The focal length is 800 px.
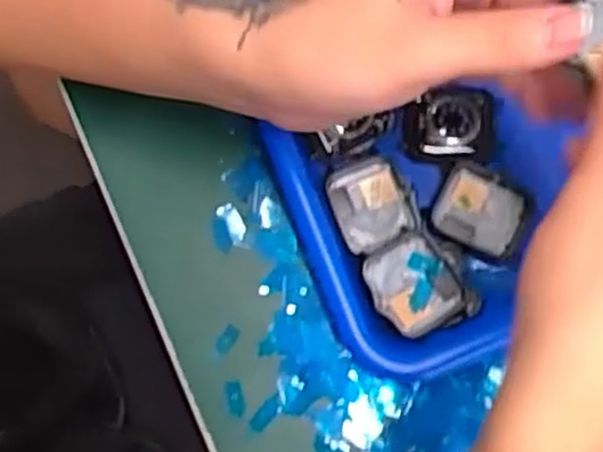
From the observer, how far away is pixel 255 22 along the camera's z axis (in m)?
0.294

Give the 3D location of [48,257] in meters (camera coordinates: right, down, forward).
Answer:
(-0.176, 0.022, 0.552)

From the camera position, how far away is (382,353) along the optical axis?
34.9cm

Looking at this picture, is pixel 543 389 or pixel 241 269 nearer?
pixel 543 389

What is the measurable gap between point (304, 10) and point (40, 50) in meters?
0.136

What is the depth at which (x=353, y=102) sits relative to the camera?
286 millimetres

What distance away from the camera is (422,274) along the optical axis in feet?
1.195

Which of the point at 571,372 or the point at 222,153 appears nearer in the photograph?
the point at 571,372

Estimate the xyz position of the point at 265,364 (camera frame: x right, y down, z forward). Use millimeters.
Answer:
(-17, 65, 372)

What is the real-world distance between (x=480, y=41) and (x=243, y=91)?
9.2 centimetres

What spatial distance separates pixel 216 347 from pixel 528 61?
193 mm

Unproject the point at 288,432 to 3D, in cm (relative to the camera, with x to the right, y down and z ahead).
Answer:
(-0.6, 9.5, 36.7)

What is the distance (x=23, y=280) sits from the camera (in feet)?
1.709

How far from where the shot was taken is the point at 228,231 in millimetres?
385

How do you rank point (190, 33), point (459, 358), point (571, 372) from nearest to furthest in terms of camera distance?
point (571, 372) → point (190, 33) → point (459, 358)

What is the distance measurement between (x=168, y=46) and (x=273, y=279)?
0.404ft

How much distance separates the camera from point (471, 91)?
1.264ft

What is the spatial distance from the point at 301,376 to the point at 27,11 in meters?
0.204

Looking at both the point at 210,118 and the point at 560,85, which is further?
the point at 210,118

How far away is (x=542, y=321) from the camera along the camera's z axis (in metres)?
0.238

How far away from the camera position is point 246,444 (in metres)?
0.366

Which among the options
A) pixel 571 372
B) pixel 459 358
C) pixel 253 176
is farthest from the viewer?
pixel 253 176

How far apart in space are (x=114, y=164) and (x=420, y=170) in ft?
0.487
